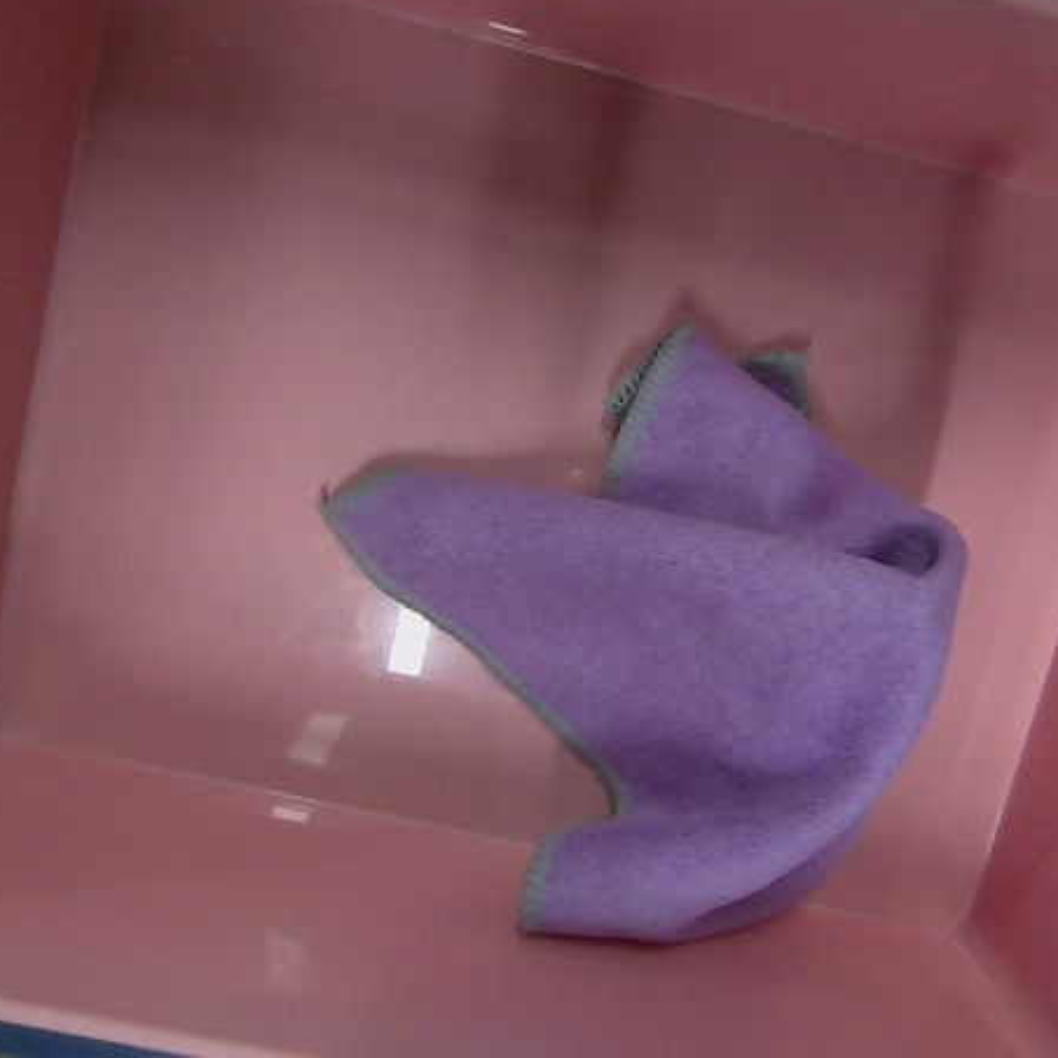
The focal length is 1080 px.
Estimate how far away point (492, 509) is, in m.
0.282
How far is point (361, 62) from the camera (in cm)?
28.5
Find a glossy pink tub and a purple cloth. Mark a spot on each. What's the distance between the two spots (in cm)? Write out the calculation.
Glossy pink tub: pixel (216, 221), depth: about 28.9 cm
Purple cloth: pixel (726, 626), depth: about 27.0 cm
Offset across the image: about 17.1 cm
Depth offset = 28.9 - 27.0 = 1.9 cm
Straight-line distance = sqrt(offset across the image^2 + depth offset^2) = sqrt(17.1^2 + 1.9^2) = 17.2 cm
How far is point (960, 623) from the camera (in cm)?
31.8
